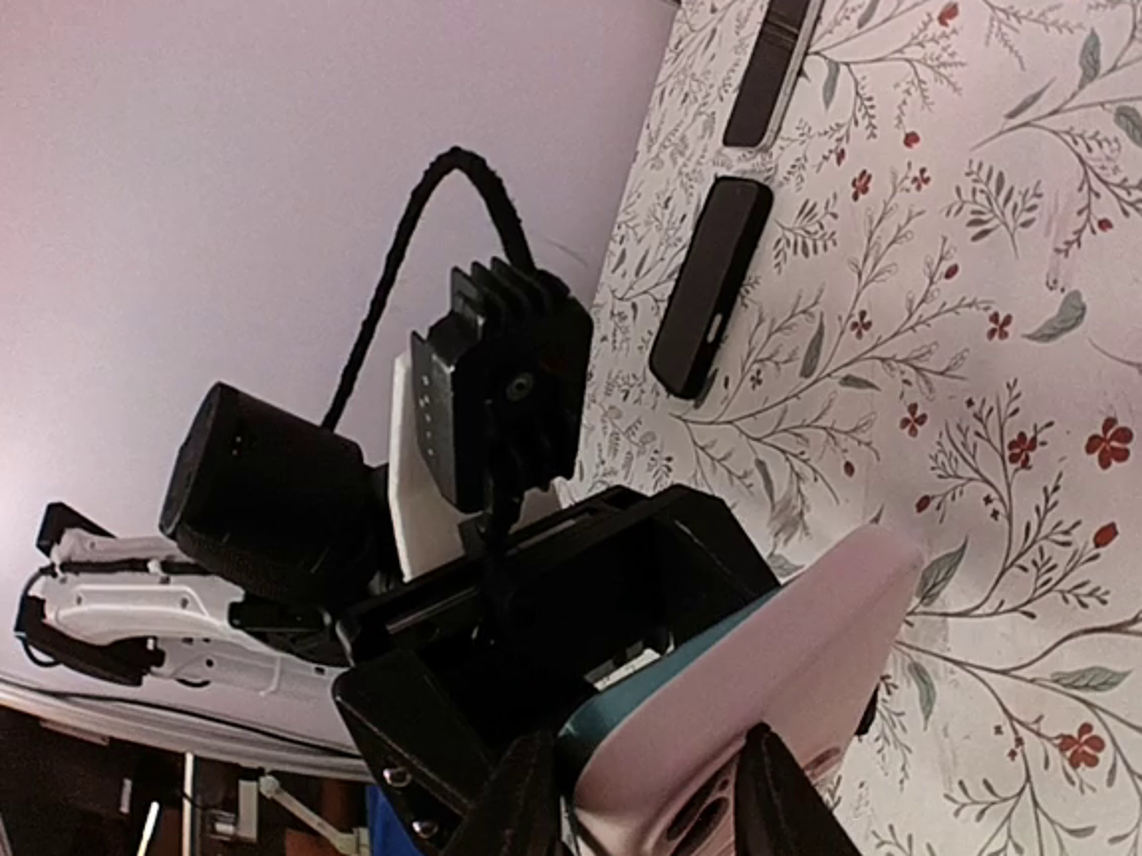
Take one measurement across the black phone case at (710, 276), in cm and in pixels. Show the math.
Physical size ≈ 14.9 cm
Endpoints: (669, 389), (747, 178)
Size in the image = √((747 - 669)² + (389 - 178)²) = 225 px
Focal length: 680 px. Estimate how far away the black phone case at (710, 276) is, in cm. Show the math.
Distance from the camera = focal length · physical size / size in the image = 680 · 14.9 / 225 = 45.0 cm
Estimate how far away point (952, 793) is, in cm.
19.9
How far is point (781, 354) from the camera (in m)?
0.364
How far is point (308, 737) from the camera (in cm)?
70.4
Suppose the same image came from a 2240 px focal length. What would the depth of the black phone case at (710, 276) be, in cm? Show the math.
Distance from the camera = focal length · physical size / size in the image = 2240 · 14.9 / 225 = 148.3 cm
